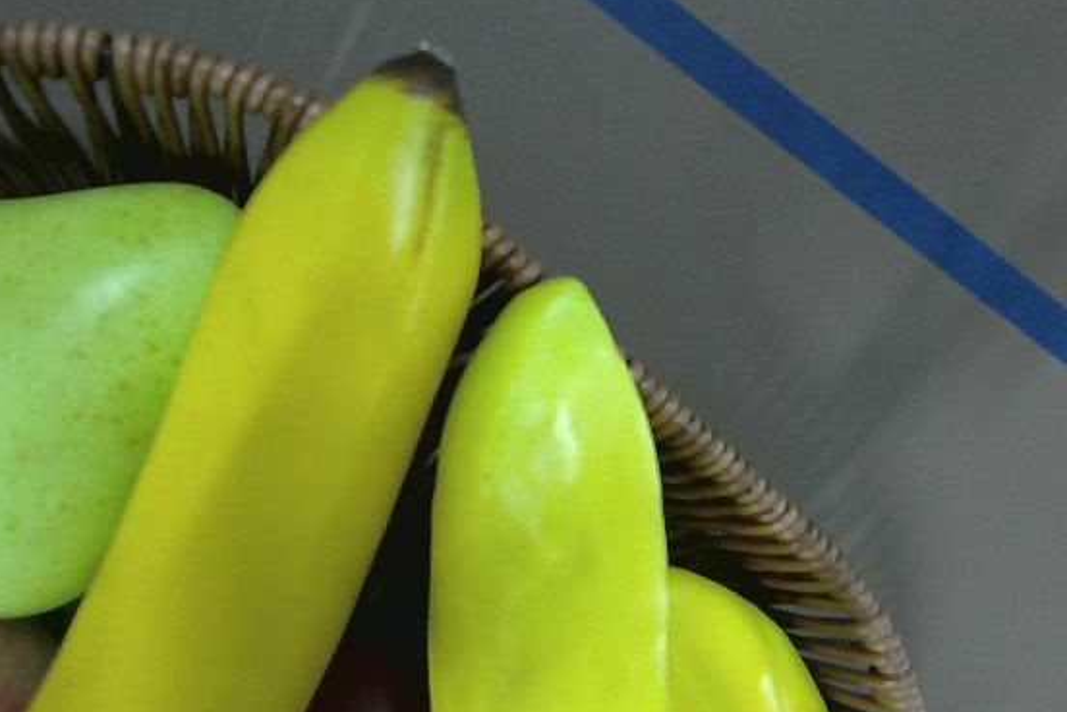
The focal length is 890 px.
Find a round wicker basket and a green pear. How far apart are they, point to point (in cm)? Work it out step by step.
Round wicker basket: at (33, 107), depth ≈ 15.5 cm
Green pear: at (12, 331), depth ≈ 13.6 cm
Gap across the image ≈ 4.0 cm
Depth gap = 15.5 − 13.6 = 1.9 cm
Straight-line distance = √(gap across the image² + depth gap²) = √(4.0² + 1.9²) = 4.4 cm
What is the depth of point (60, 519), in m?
0.140
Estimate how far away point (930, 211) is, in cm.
19.9
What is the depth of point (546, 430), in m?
0.124
